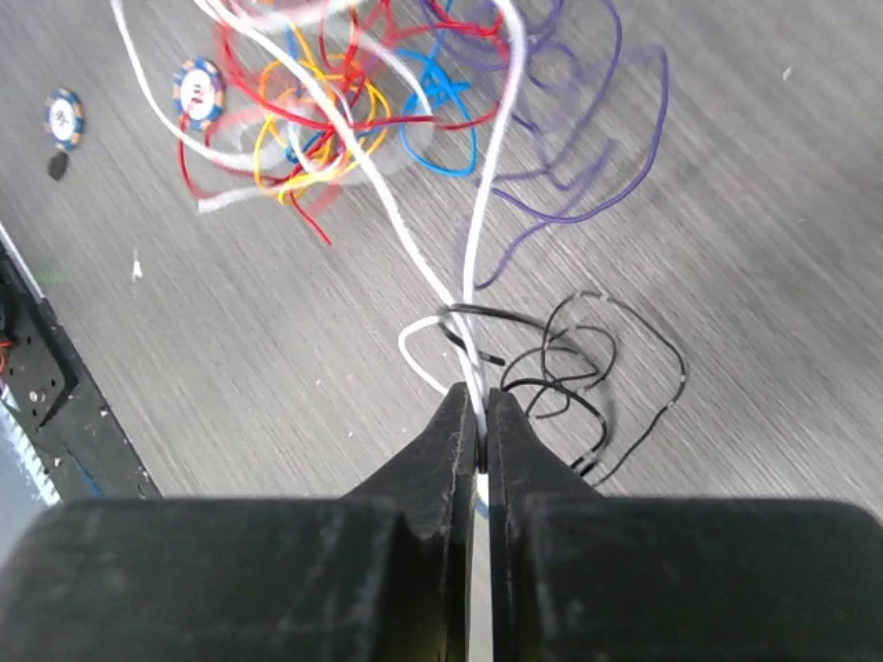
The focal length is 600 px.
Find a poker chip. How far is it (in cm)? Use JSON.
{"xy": [200, 88], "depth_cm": 34.4}
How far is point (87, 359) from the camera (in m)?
0.432
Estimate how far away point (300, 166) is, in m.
0.321
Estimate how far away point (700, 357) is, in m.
0.241
